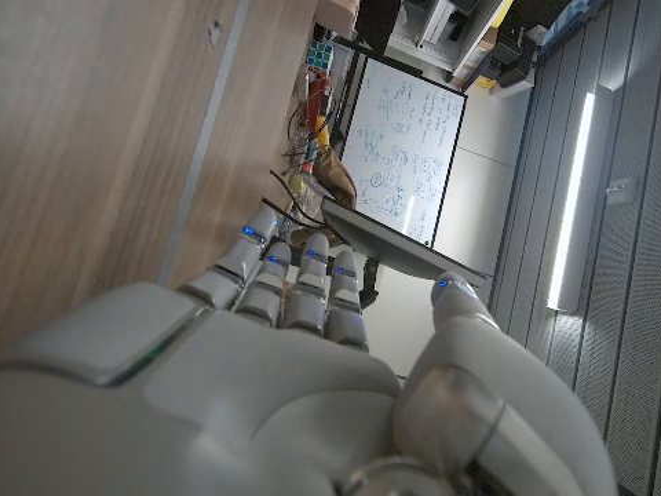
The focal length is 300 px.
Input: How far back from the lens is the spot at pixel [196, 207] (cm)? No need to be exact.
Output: Estimated at 28 centimeters.
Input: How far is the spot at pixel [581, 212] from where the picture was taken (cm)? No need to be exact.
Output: 159 centimeters.
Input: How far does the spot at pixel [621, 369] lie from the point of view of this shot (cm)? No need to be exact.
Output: 130 centimeters.
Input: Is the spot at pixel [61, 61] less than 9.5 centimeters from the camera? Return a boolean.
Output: False
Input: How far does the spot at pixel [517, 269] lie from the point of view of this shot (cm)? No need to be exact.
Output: Close to 203 centimeters.
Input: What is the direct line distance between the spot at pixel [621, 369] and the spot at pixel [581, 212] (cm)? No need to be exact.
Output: It comes to 78 centimeters.
